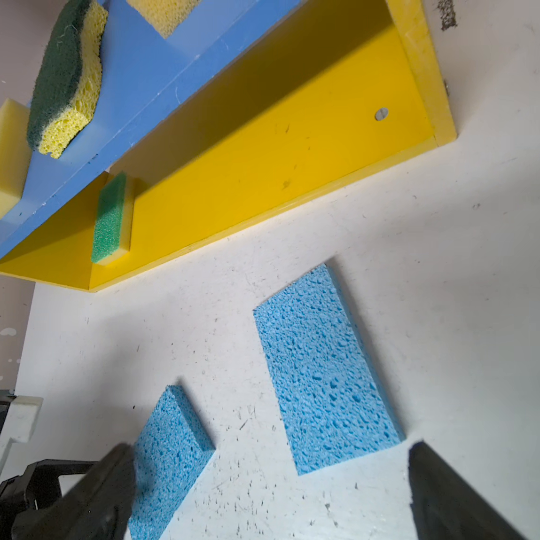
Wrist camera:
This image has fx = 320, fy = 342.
Prompt: Turning the picture 90 degrees clockwise into portrait, which half would hold the green sponge seen at 111,239, the top or bottom?
Response: top

Prompt: In a Cartesian frame with y pointing up over the image, would subtracting the y of the green sponge seen at 111,239 from the y of the blue sponge seen at 337,414 give a negative or positive number?
Response: negative

Prompt: With x increasing rightward in the image, would sorting the list [the green sponge seen at 111,239, the blue sponge seen at 337,414] by descending x leave it unchanged?
Response: no

